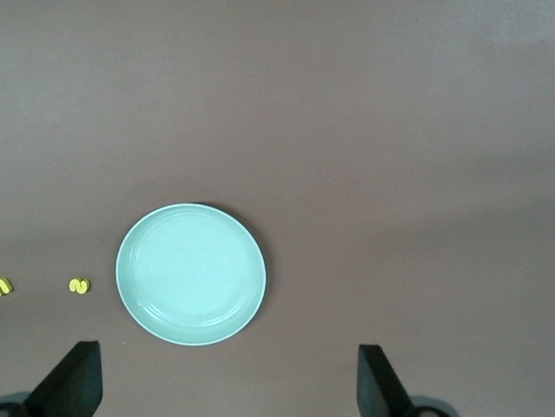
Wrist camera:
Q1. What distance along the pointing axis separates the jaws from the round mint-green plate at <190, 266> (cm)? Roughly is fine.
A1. Approx. 42 centimetres.

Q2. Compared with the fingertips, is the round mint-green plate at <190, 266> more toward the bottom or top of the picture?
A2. The round mint-green plate at <190, 266> is closer to the top edge than the fingertips.

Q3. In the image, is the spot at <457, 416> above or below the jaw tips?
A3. In the image, the spot at <457, 416> is below the jaw tips.

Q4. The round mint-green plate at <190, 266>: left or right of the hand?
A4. Left, judging by the image.

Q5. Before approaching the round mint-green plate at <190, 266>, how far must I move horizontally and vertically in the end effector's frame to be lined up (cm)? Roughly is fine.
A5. Shift 8 centimetres to the left and 9 centimetres down.

